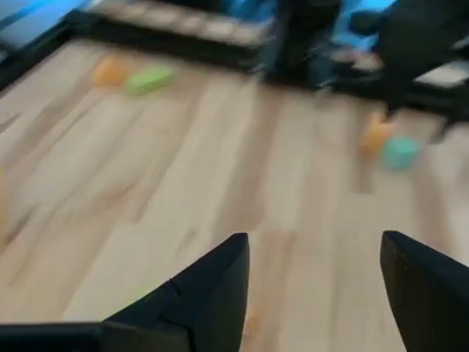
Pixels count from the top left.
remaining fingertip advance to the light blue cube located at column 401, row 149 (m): 0.373
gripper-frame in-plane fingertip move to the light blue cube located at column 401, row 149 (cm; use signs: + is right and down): 14.4, 6.7
